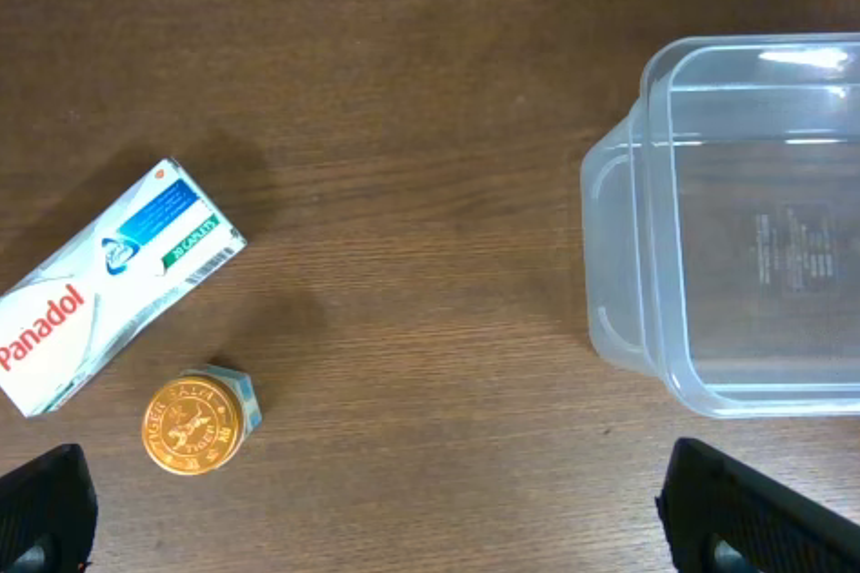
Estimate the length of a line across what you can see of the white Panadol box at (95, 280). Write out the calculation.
Actual size: about 4.8 cm
Edges: (66, 245), (137, 330)
Apparent size = sqrt((137 - 66)^2 + (330 - 245)^2) = 111 px
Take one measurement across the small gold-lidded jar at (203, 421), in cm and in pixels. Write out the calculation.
Actual size: about 3.9 cm
Edges: (166, 384), (234, 452)
Apparent size = sqrt((234 - 166)^2 + (452 - 384)^2) = 96 px
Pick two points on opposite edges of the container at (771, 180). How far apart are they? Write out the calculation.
Actual size: about 13.2 cm
Edges: (772, 37), (772, 415)
Apparent size = 415 - 37 = 378 px
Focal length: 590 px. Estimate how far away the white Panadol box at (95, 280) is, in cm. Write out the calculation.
Depth = focal length * actual size / apparent size = 590 * 4.8 / 111 = 25.5 cm
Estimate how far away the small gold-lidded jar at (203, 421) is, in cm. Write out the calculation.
Depth = focal length * actual size / apparent size = 590 * 3.9 / 96 = 24.0 cm
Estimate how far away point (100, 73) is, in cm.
30.1
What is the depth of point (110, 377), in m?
0.286
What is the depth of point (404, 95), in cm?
30.5
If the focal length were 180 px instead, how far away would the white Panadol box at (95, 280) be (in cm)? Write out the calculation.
Depth = focal length * actual size / apparent size = 180 * 4.8 / 111 = 7.8 cm
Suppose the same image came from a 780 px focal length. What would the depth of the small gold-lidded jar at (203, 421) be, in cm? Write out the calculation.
Depth = focal length * actual size / apparent size = 780 * 3.9 / 96 = 31.7 cm
